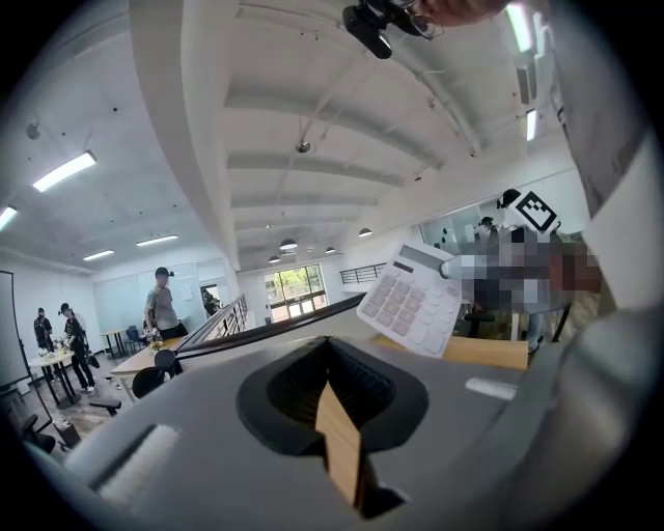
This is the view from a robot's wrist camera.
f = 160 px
### Would the spot at [247, 253] be more than 10 m from the camera in this shot?
A: Yes
B: No
B

### What is the distance between the spot at [238, 135] and the spot at [283, 304], measured point to point?
A: 8.5 m
B: 5.4 m
B

### Tell me how far into the scene the spot at [238, 135] sits, measured from the camera.
A: 1.1 m
B: 0.6 m
C: 2.0 m
C

### The spot at [209, 283] from the spot at [369, 251], distance?
A: 3.6 m
B: 5.8 m
B

### Distance of the spot at [244, 191] from the lens?
A: 2.5 m
B: 7.6 m
C: 3.6 m
D: 5.2 m
C

### depth of the spot at [209, 283]
A: 32.0 m
B: 4.2 m
C: 8.3 m
D: 16.3 m
B

### So how far away from us is the spot at [369, 251] in this picture?
A: 2.8 m
B: 6.1 m
C: 1.3 m
D: 0.6 m
B

### Which one is less deep in the scene, the spot at [283, 304] or the spot at [464, 174]?
A: the spot at [464, 174]
B: the spot at [283, 304]
A

